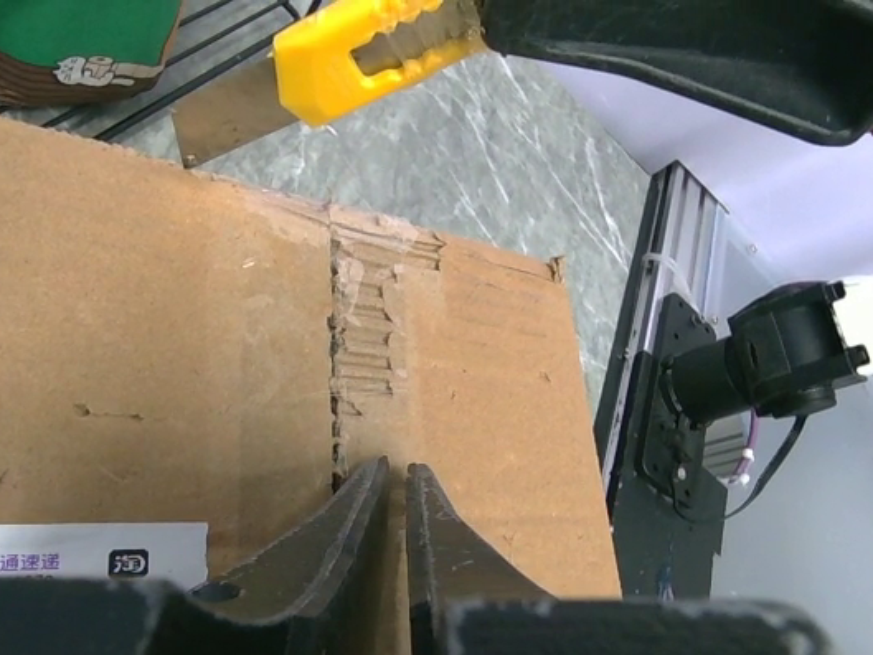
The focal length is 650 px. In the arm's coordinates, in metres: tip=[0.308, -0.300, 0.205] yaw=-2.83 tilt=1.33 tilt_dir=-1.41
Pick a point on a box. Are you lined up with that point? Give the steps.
Box: at (141, 339)
Spot straight below the gripper: (383, 481)
Gap right in the image ~ -0.059 m
Gap up in the image ~ 0.019 m
Image right, in the arm's axes = (cos(yaw), sin(yaw)) = (cos(-2.83), sin(-2.83)) = (-0.952, -0.307)
Image up, in the arm's axes = (-sin(yaw), cos(yaw)) = (0.307, -0.952)
Move = gap right * image right + gap up * image up = -0.059 * (-0.952, -0.307) + 0.019 * (0.307, -0.952) = (0.062, 0.000) m
Goal = tip + move = (0.308, -0.300) + (0.062, 0.000) = (0.370, -0.300) m
Distance to move = sqrt(0.062**2 + 0.000**2) = 0.062 m
Lined up (within 0.02 m)? 0.062 >= 0.02, so no
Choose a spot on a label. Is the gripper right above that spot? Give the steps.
Label: at (121, 551)
Spot straight below the gripper: (383, 481)
Gap right in the image ~ -0.055 m
Gap up in the image ~ -0.023 m
Image right, in the arm's axes = (cos(yaw), sin(yaw)) = (cos(-2.83), sin(-2.83)) = (-0.952, -0.307)
Image up, in the arm's axes = (-sin(yaw), cos(yaw)) = (0.307, -0.952)
Move = gap right * image right + gap up * image up = -0.055 * (-0.952, -0.307) + (-0.023) * (0.307, -0.952) = (0.045, 0.039) m
Goal = tip + move = (0.308, -0.300) + (0.045, 0.039) = (0.353, -0.261) m
Distance to move = sqrt(0.045**2 + 0.039**2) = 0.060 m
Lined up (within 0.02 m)? 0.060 >= 0.02, so no
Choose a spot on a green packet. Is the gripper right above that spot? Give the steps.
Green packet: at (33, 53)
Spot straight below the gripper: (383, 481)
Gap right in the image ~ -0.112 m
Gap up in the image ~ 0.202 m
Image right, in the arm's axes = (cos(yaw), sin(yaw)) = (cos(-2.83), sin(-2.83)) = (-0.952, -0.307)
Image up, in the arm's axes = (-sin(yaw), cos(yaw)) = (0.307, -0.952)
Move = gap right * image right + gap up * image up = -0.112 * (-0.952, -0.307) + 0.202 * (0.307, -0.952) = (0.169, -0.158) m
Goal = tip + move = (0.308, -0.300) + (0.169, -0.158) = (0.477, -0.458) m
Distance to move = sqrt(0.169**2 + (-0.158)**2) = 0.231 m
Lined up (within 0.02 m)? 0.231 >= 0.02, so no
